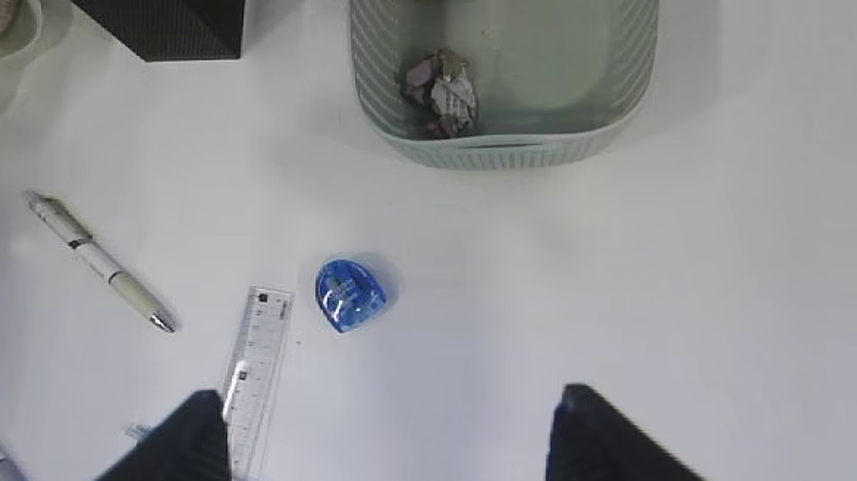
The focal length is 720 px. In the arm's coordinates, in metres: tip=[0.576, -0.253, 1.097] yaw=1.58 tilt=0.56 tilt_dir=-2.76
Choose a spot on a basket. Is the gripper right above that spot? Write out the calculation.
Basket: at (555, 21)
Where the gripper would land: (489, 343)
Error right in the picture ≈ 0.043 m
Error up in the picture ≈ 0.198 m
Picture right, in the arm's axes = (cos(yaw), sin(yaw)) = (cos(1.58), sin(1.58)) = (-0.009, 1.000)
Picture up, in the arm's axes = (-sin(yaw), cos(yaw)) = (-1.000, -0.009)
Move = error right * picture right + error up * picture up = 0.043 * (-0.009, 1.000) + 0.198 * (-1.000, -0.009) = (-0.198, 0.041) m
Target = tip + move = (0.576, -0.253) + (-0.198, 0.041) = (0.378, -0.212) m
Length of the move = sqrt((-0.198)^2 + 0.041^2) = 0.202 m
Lined up (within 0.02 m)? 0.202 >= 0.02, so no
